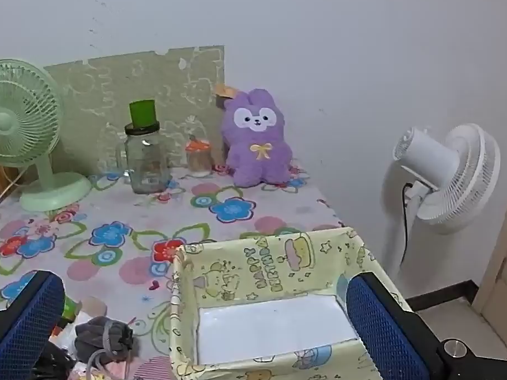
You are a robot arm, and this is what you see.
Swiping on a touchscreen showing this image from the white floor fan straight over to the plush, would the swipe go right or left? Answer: left
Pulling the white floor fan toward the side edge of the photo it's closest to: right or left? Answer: right
